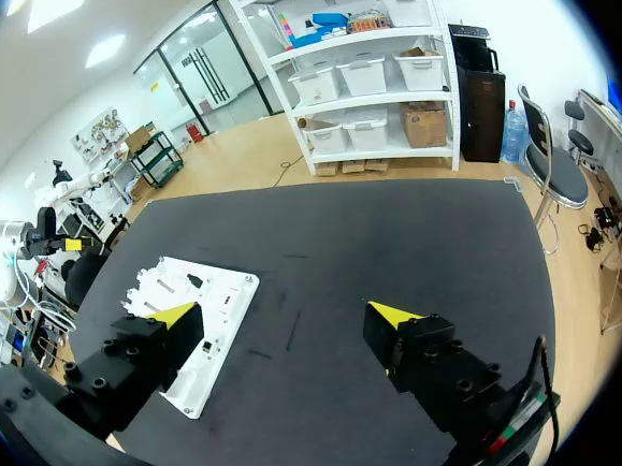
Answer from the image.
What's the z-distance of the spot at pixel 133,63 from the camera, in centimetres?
I'd estimate 220 centimetres.
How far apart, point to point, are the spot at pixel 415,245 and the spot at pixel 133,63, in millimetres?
~4798 millimetres
